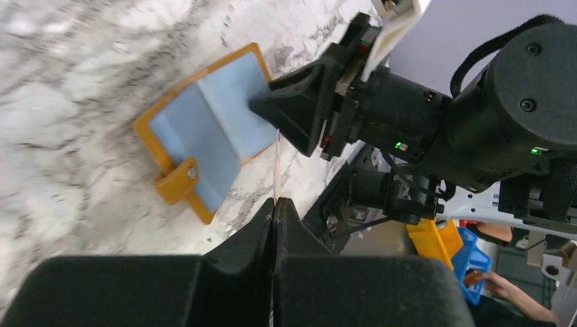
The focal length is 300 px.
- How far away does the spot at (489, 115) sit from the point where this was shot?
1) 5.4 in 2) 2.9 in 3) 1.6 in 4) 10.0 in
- 1) 5.4 in
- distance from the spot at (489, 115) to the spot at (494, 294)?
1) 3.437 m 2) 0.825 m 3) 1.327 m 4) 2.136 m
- 3) 1.327 m
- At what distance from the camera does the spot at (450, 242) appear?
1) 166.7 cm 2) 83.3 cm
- 2) 83.3 cm
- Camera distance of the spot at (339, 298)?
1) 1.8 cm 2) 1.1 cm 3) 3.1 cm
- 3) 3.1 cm
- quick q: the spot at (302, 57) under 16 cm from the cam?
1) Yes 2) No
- 2) No
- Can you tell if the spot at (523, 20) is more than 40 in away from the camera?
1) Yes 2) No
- 2) No
